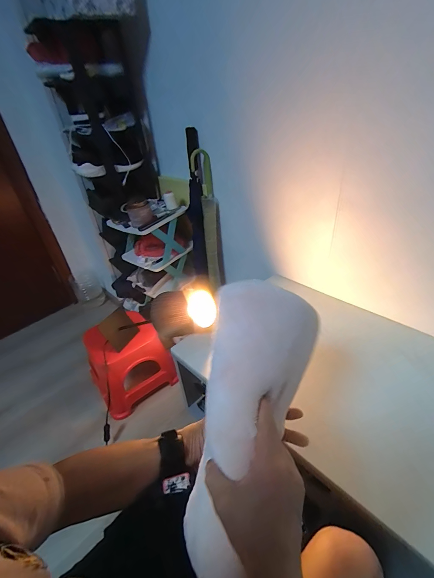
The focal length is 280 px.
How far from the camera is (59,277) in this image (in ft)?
5.164

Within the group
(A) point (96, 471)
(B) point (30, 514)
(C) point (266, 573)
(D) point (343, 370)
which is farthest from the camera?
(D) point (343, 370)

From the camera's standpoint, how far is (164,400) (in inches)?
44.73

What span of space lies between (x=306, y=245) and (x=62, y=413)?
3.707ft

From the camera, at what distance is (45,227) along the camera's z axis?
1.436 meters

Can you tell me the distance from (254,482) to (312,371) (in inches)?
17.77

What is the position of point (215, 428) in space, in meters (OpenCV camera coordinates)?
(-0.002, 0.166, 0.336)

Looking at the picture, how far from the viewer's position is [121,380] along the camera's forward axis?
105.7 cm

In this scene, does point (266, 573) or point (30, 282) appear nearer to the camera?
point (266, 573)

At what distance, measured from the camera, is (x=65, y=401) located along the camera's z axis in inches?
45.28

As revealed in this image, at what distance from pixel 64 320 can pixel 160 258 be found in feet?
2.610

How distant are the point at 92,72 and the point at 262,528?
4.134 feet

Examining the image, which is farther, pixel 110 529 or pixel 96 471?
pixel 110 529

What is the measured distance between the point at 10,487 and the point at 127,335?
79.7 cm

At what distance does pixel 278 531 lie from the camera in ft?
0.830

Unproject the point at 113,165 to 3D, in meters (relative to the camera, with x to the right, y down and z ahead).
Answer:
(-0.396, -0.474, 1.079)

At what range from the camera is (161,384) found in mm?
1182

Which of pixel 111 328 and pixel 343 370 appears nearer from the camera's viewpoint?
pixel 343 370

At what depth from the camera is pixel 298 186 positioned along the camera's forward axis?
98.9 cm

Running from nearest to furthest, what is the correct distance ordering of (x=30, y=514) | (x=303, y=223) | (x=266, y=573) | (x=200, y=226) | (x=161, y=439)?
(x=266, y=573) → (x=30, y=514) → (x=161, y=439) → (x=303, y=223) → (x=200, y=226)

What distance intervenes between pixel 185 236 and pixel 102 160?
422 mm

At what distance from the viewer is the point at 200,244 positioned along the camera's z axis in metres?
1.179

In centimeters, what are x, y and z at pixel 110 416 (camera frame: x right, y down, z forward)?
(-40.3, 48.2, 106.4)
